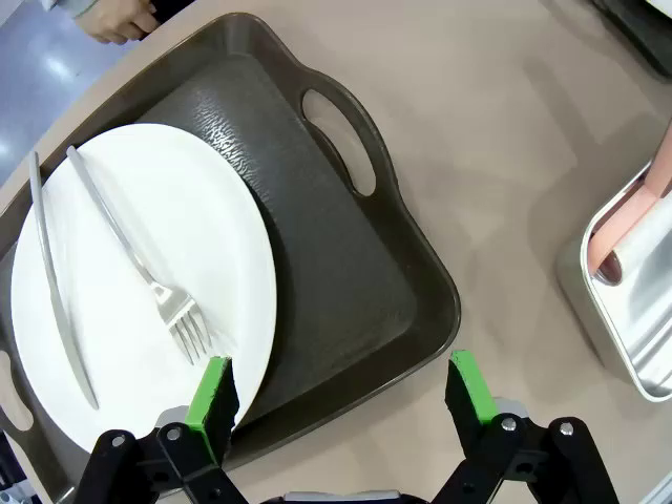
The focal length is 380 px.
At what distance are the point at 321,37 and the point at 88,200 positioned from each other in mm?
225

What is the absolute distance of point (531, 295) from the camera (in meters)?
0.228

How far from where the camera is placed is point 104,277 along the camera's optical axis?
0.251 m

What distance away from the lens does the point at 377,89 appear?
256 mm

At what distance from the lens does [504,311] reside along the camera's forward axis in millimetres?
229

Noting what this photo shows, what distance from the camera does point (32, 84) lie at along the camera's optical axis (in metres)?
1.291

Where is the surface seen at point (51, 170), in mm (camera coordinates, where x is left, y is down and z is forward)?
(245, -75, 260)

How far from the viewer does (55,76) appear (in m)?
1.271

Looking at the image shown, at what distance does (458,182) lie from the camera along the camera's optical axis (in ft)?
0.793

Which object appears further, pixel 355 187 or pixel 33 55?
pixel 33 55

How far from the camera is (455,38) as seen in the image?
25.4 centimetres

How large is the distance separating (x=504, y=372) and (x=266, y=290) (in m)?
0.161

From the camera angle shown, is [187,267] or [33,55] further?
[33,55]

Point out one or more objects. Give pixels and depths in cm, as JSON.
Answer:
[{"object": "round white plate", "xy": [188, 211], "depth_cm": 23.9}, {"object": "silver fork", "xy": [127, 239], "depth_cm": 24.4}, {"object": "silver knife", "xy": [55, 306], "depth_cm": 24.4}]

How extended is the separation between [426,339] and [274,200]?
0.435 feet

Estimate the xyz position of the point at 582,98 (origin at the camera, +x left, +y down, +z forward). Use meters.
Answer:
(-0.194, -0.125, 0.237)

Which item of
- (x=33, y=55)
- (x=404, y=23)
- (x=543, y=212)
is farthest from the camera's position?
(x=33, y=55)

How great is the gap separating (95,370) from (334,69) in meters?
0.292
